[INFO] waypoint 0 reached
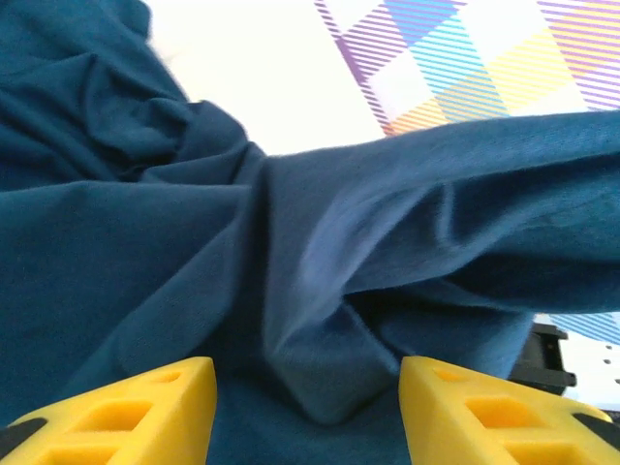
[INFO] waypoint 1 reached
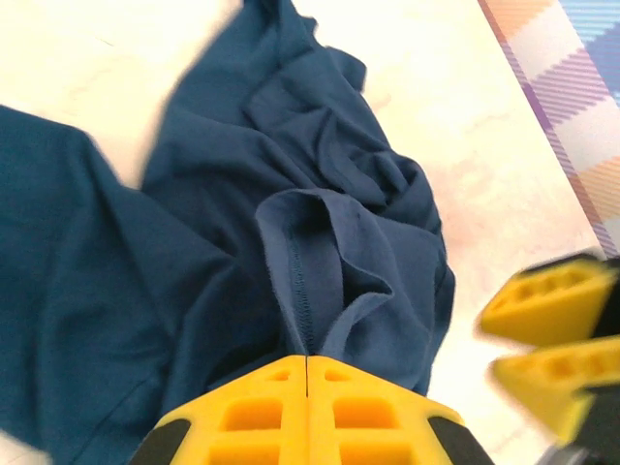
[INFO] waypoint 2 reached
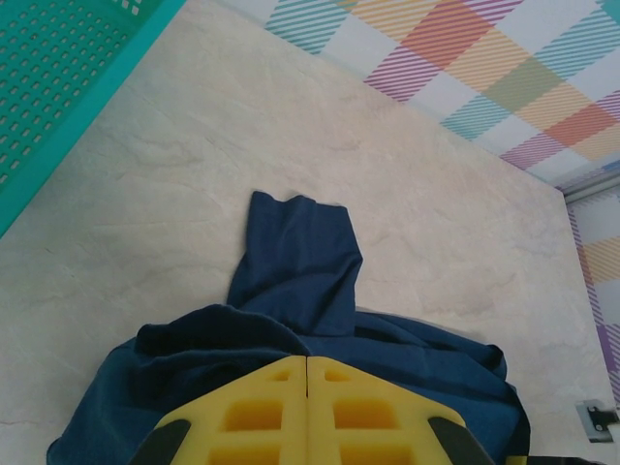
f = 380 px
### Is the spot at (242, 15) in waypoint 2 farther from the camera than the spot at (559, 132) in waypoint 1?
no

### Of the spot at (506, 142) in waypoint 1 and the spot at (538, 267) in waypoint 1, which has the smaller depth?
spot at (538, 267) in waypoint 1

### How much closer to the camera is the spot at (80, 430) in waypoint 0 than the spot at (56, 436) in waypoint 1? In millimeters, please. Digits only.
119

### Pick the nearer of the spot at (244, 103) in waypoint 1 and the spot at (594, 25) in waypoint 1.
spot at (244, 103) in waypoint 1

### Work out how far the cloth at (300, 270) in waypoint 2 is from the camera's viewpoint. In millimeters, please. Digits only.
406

